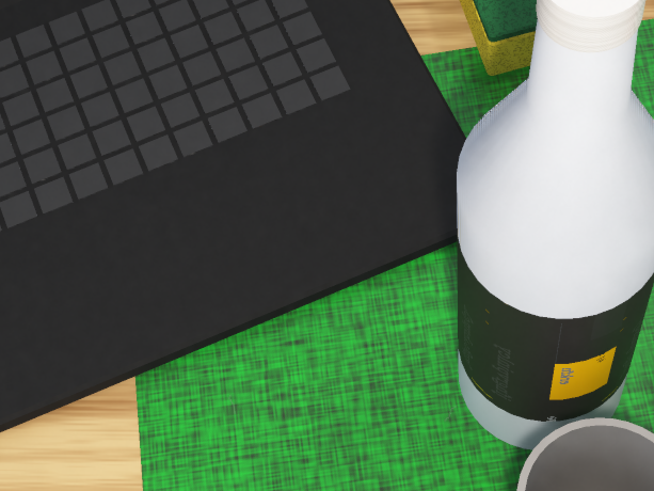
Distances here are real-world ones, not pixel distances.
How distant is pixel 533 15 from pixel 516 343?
0.225 metres

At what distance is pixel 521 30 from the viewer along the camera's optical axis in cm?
69.8

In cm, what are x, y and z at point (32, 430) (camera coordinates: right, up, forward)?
(-14.0, -8.8, 66.5)

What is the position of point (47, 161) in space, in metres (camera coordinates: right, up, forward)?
(-0.143, 0.043, 0.715)

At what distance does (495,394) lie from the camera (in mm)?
597

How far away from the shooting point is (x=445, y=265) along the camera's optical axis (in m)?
0.684

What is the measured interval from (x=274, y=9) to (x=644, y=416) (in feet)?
0.939

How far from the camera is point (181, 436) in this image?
2.154 feet

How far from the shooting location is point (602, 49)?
0.395m

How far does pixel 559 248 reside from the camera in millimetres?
466

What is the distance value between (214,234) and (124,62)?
116mm

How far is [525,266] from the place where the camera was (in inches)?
18.71

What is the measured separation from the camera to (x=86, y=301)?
2.227 feet

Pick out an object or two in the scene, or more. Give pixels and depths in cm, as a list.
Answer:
- bottle (563, 205): 45.4 cm
- laptop (122, 157): 71.2 cm
